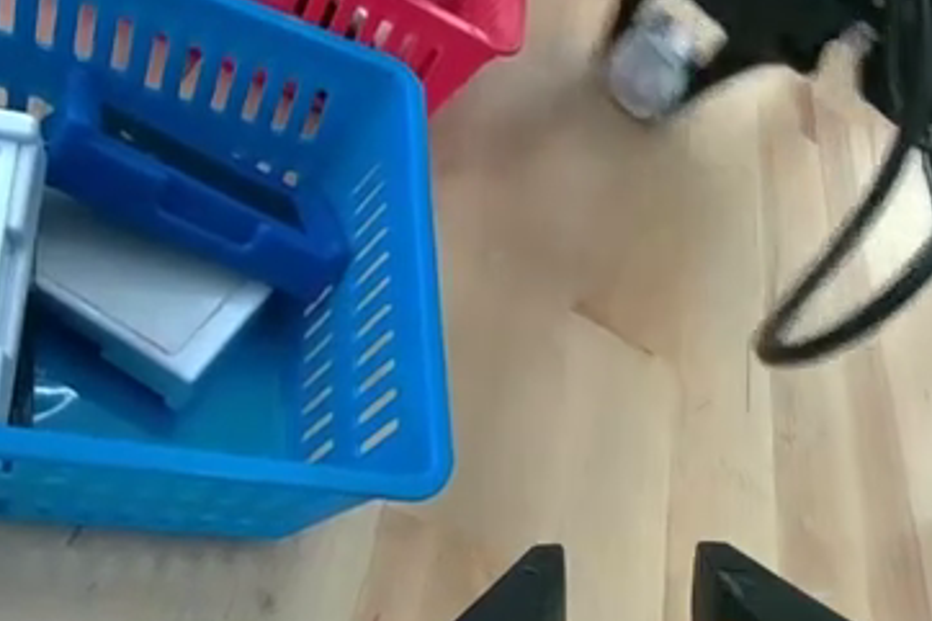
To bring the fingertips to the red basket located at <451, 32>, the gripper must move 4.0 cm left, 8.0 cm up and 15.3 cm forward.
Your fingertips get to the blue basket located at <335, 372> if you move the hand 6.1 cm left, 0.4 cm up and 8.5 cm forward.
